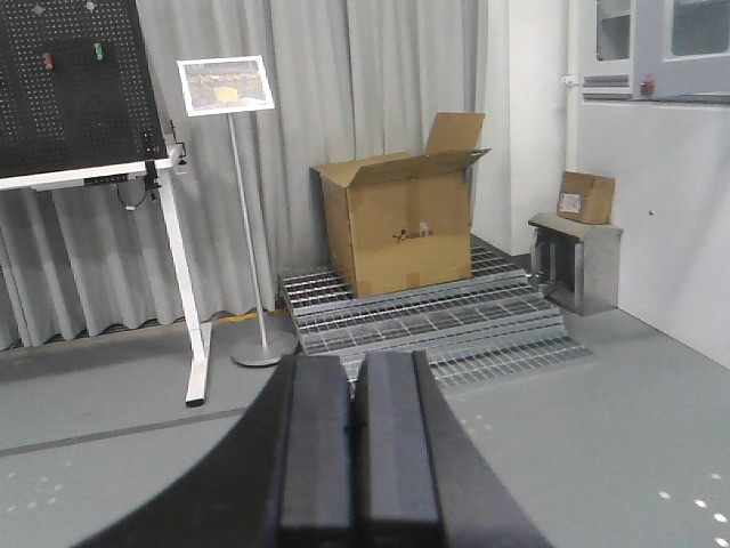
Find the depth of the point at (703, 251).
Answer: 1.92 meters.
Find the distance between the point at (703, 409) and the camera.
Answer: 1.68 meters.
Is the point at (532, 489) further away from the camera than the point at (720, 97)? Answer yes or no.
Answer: No.
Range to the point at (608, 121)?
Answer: 2.30 meters.
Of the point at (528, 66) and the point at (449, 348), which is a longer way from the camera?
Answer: The point at (528, 66).
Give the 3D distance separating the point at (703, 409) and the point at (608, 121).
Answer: 1.17 meters.
